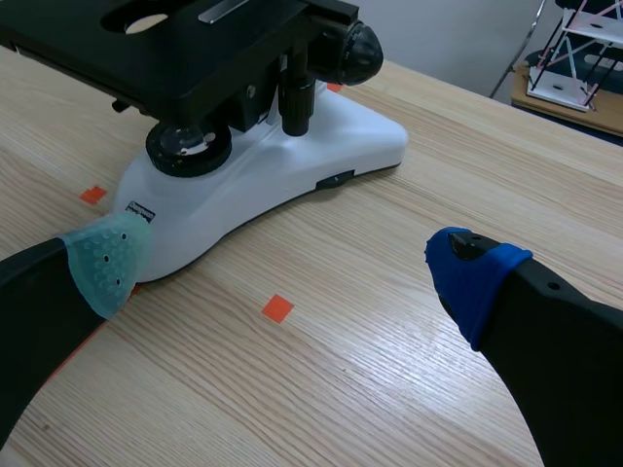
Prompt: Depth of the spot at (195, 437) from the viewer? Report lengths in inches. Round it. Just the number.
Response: 10

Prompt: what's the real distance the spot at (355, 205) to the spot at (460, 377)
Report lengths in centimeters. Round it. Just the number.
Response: 18

